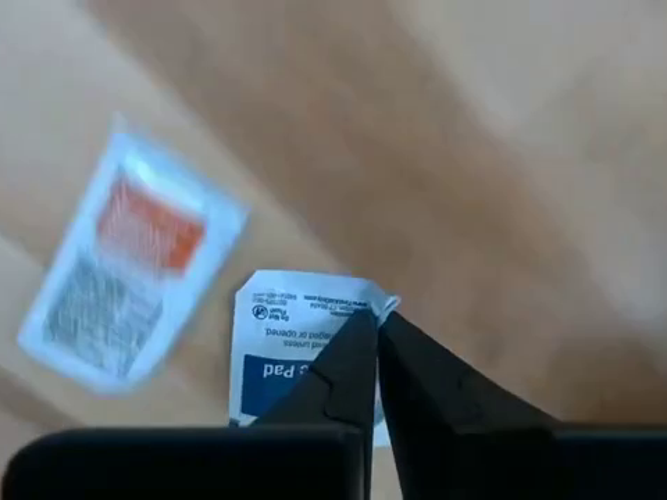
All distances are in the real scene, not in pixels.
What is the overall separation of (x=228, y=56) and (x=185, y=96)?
13 millimetres

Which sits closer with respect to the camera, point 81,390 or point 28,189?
point 28,189

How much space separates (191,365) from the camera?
0.410 feet

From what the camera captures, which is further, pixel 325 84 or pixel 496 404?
pixel 325 84

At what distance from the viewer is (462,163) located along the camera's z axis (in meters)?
0.10

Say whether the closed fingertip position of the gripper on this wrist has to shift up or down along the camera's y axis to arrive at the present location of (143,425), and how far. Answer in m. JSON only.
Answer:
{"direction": "down", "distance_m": 0.035}

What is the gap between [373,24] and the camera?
89 millimetres

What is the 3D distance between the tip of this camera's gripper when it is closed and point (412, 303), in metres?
0.01

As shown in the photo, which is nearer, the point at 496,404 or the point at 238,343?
the point at 496,404

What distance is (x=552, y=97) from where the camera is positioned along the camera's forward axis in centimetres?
9.3

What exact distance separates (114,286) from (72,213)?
0.82 inches

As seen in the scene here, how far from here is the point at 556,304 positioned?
0.373ft

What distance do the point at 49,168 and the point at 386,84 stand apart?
0.256 feet

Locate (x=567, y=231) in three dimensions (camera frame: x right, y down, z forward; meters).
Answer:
(0.055, -0.004, 0.105)

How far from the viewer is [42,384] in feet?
0.42

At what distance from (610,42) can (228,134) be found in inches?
3.15

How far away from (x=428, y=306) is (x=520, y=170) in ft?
0.13

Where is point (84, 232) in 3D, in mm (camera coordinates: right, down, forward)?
(-60, -4, 109)

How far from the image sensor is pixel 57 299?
0.12m

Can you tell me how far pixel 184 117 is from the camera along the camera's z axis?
0.10m

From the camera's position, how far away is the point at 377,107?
0.10 meters

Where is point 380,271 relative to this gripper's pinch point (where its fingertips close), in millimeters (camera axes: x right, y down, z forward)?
(0, -13, 2)

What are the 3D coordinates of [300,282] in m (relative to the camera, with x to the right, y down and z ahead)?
(-0.008, 0.008, 0.109)

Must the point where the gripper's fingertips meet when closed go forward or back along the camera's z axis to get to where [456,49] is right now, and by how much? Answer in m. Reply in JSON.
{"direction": "back", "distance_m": 0.019}

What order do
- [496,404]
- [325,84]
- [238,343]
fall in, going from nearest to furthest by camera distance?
[496,404]
[325,84]
[238,343]

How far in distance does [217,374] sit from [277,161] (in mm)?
63

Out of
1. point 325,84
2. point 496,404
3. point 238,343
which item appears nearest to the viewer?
point 496,404
